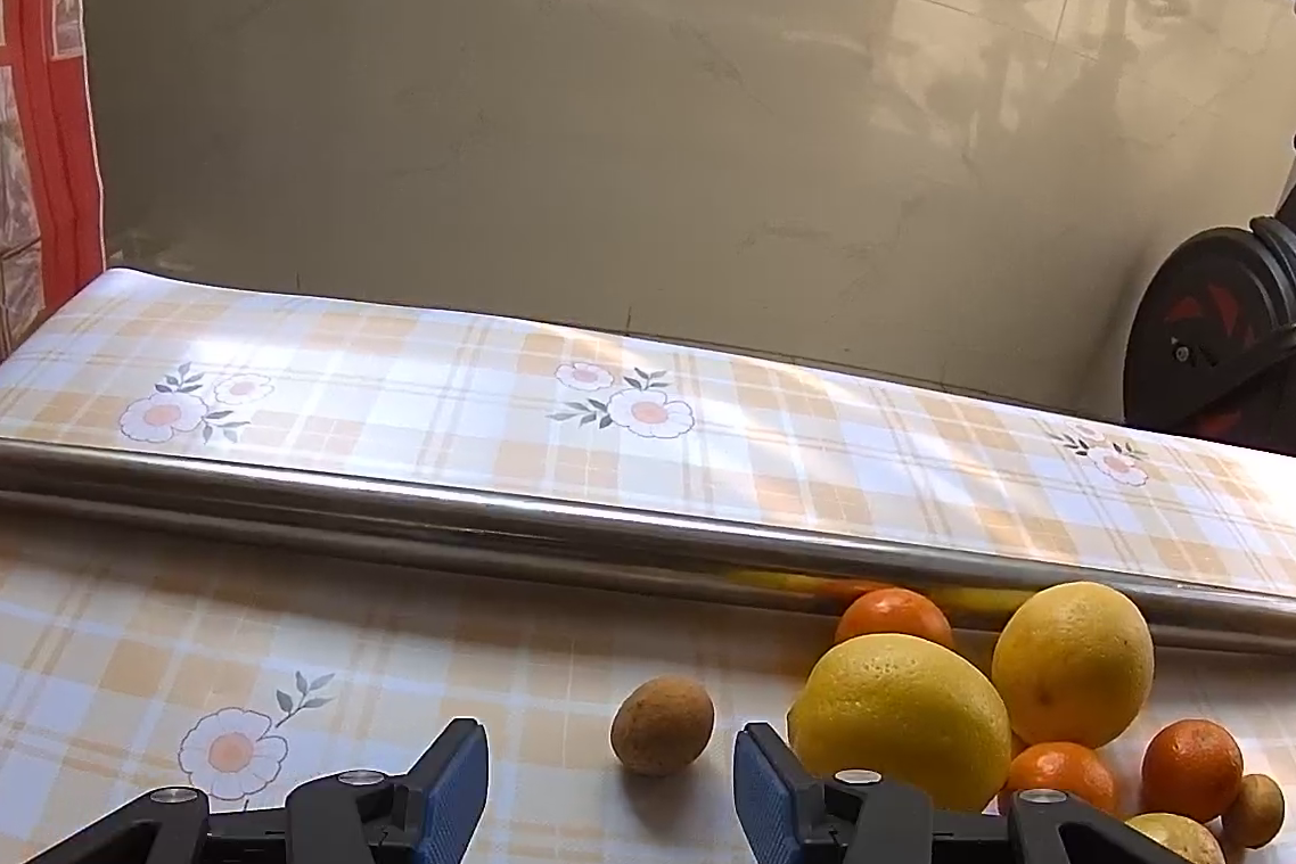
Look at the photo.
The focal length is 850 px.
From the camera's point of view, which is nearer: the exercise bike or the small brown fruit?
small brown fruit
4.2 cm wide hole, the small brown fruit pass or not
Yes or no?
yes
